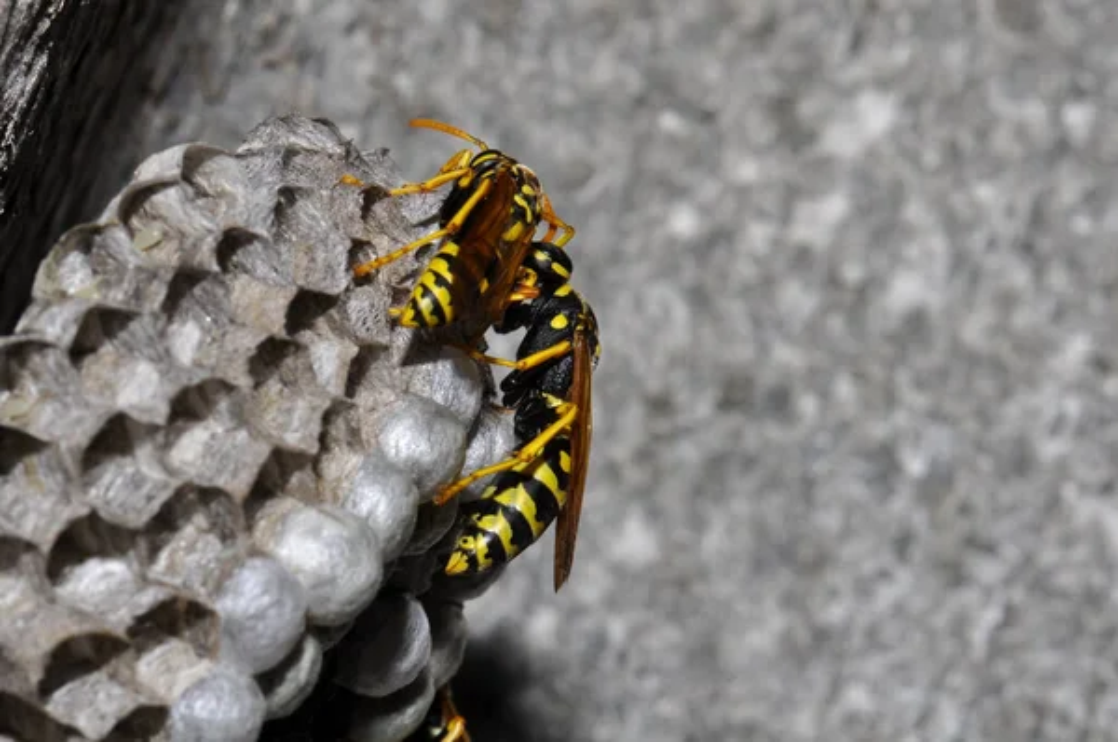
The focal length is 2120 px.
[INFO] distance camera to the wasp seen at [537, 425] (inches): 3.8
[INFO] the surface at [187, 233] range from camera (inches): 3.2
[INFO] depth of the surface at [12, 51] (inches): 3.6
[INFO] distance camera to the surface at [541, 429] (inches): 3.8
